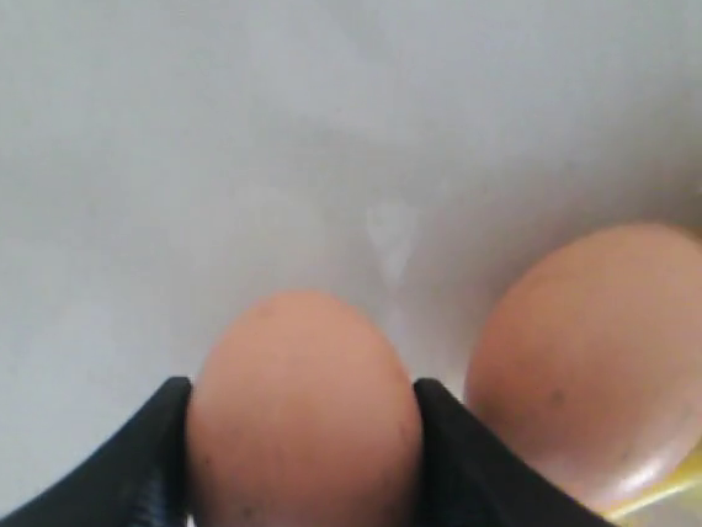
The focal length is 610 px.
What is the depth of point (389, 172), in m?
0.123
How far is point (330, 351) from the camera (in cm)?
9.7
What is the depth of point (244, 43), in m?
0.112
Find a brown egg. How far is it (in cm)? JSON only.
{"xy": [306, 434], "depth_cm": 9.0}
